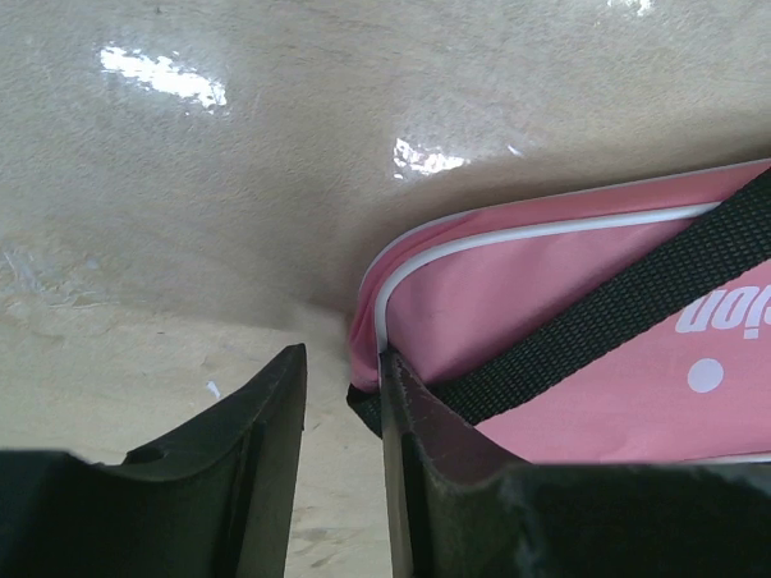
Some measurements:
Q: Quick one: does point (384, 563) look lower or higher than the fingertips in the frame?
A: lower
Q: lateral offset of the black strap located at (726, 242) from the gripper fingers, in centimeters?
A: right by 9.6
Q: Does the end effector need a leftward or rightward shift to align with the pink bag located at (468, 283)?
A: right
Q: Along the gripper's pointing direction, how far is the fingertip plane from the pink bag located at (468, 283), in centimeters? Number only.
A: 0.6
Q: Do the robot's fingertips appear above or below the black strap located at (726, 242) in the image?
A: below
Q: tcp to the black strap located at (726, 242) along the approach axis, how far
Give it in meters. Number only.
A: 0.006
